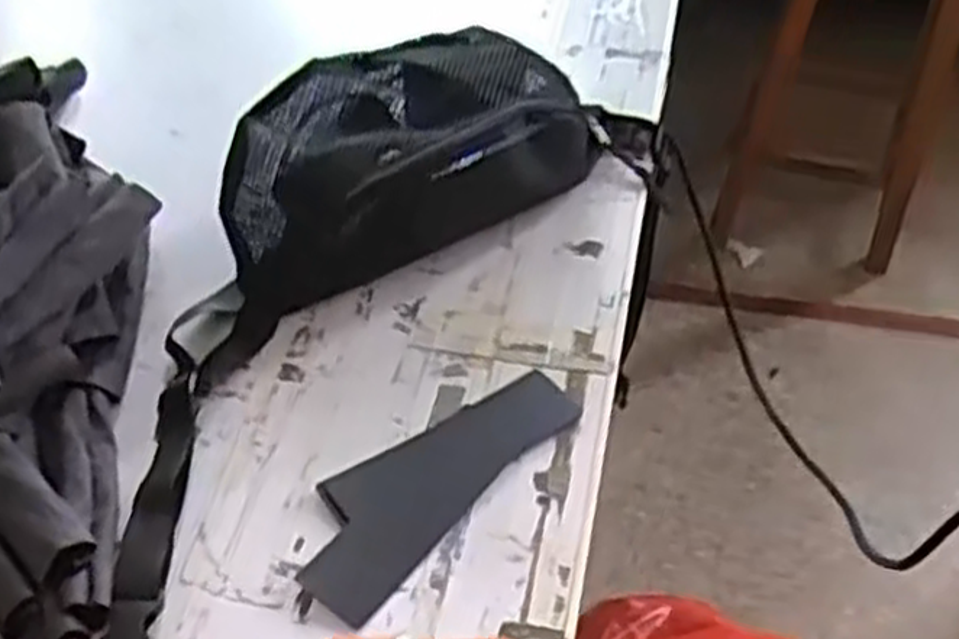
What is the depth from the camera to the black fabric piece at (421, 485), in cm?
59.5
